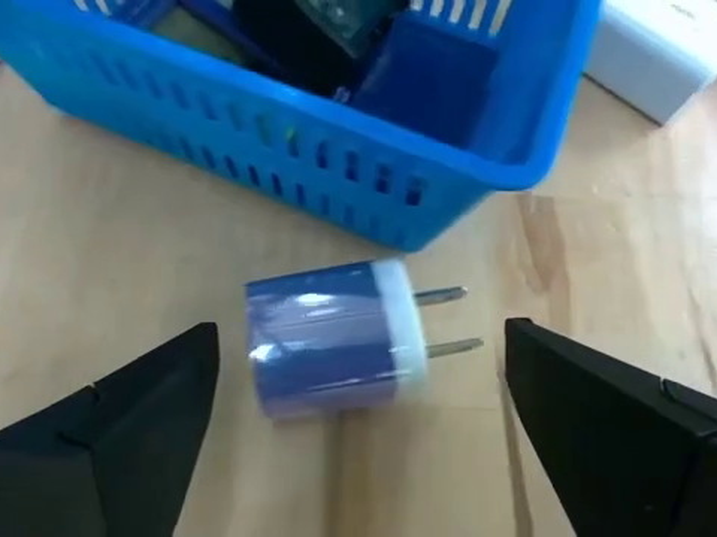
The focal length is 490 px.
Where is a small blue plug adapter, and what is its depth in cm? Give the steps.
Position in the image: (332, 342)
Edges: (349, 264), (374, 404)
Span in the image = sqrt((374 - 349)^2 + (404 - 264)^2) = 142 px
Physical span: about 3.0 cm
Distance from the camera = focal length * physical span / span in the image = 490 * 3.0 / 142 = 10.4 cm
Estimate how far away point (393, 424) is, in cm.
11.8
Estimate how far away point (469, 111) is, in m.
0.150
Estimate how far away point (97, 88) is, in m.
0.123
